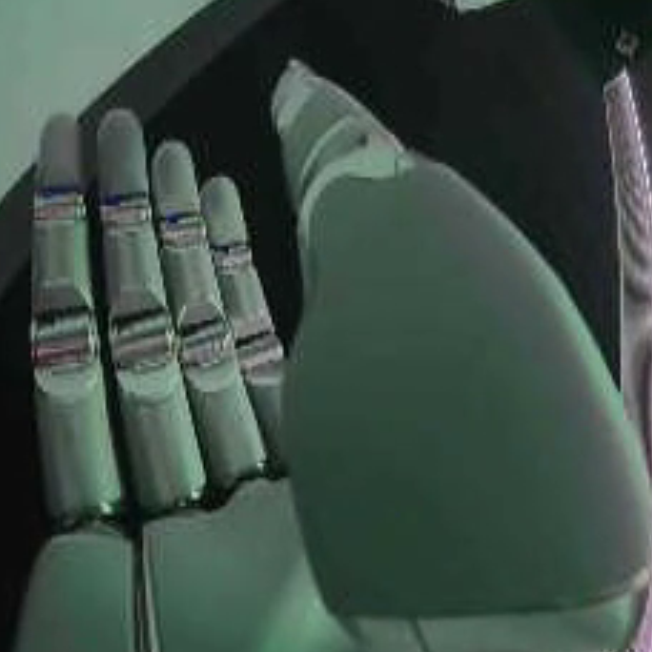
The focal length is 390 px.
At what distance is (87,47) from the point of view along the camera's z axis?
0.15 m

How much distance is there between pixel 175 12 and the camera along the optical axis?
20.8 centimetres

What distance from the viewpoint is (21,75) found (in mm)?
119

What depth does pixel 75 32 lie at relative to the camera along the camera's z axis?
0.14m

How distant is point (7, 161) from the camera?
0.478 feet
